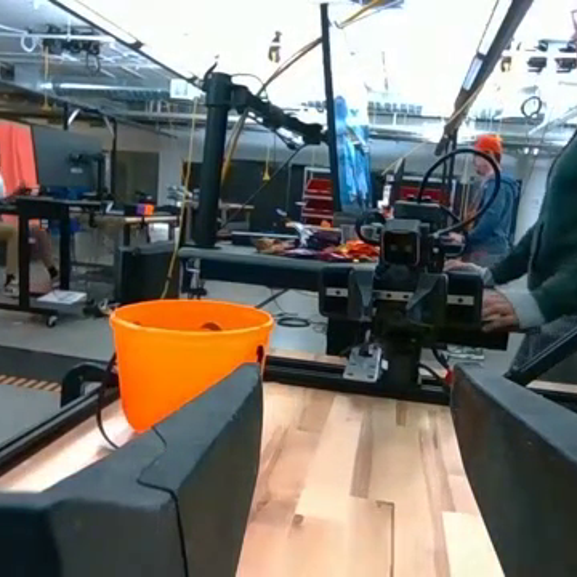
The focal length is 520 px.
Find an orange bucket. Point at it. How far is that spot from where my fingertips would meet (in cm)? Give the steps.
Where the fingertips would meet: at (360, 384), depth: about 11.0 cm
Orange bucket: at (185, 338), depth: about 51.4 cm
Ahead = object depth - fingertip depth = 51.4 - 11.0 = 40.4 cm
Right of the fingertips: about -13.6 cm
Down from the fingertips: about 2.6 cm
Distance = sqrt(ahead^2 + right^2 + down^2) = sqrt(40.4^2 + (-13.6)^2 + 2.6^2) = 42.7 cm
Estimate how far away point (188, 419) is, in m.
0.078
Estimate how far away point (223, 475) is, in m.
0.075
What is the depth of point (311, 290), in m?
1.128
